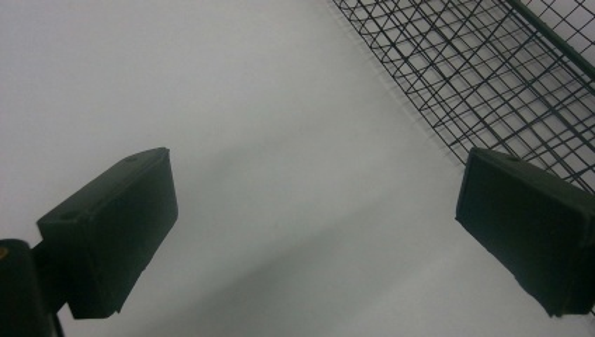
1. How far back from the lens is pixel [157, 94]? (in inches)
Looks like 6.7 inches.
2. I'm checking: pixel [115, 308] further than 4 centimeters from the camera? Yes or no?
yes
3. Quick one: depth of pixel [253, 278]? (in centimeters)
About 13.6 centimeters from the camera.
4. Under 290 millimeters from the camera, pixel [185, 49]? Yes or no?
yes
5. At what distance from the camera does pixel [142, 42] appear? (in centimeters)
Somewhere near 18.6 centimeters.
